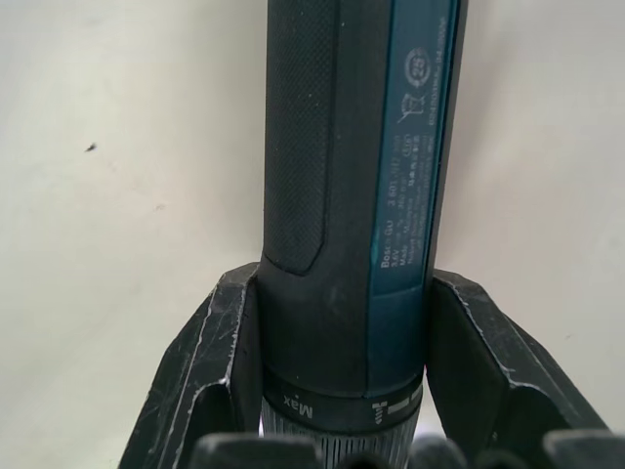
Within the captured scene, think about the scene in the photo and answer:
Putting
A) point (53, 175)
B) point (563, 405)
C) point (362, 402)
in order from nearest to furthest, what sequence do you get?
point (563, 405), point (362, 402), point (53, 175)

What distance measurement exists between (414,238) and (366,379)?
0.029 metres

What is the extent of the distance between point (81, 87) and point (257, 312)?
0.074 meters

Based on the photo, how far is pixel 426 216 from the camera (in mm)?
70

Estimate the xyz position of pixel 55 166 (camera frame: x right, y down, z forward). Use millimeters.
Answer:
(-71, -18, 103)

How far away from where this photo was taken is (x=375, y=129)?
0.062m

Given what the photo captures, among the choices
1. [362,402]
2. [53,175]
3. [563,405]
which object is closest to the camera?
[563,405]

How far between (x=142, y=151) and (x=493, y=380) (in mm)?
94

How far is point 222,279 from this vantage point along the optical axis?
3.22 inches

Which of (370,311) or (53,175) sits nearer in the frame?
(370,311)

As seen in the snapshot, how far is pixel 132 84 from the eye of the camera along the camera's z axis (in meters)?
0.095

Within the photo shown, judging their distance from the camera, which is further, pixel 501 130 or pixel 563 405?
pixel 501 130

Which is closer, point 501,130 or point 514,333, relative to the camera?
point 514,333

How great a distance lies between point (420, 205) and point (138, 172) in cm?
7.4

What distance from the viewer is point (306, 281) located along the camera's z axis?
7.1 cm

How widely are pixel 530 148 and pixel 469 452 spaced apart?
70 mm

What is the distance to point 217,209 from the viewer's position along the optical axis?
0.099 metres

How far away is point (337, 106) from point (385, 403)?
0.193ft

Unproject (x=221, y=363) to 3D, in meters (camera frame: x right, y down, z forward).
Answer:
(-0.014, 0.021, 0.060)

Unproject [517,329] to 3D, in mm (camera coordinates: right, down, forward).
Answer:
(36, 17, 67)

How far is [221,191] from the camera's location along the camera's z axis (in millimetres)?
98

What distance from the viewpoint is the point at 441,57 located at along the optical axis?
6.3 cm

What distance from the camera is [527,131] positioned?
92 millimetres
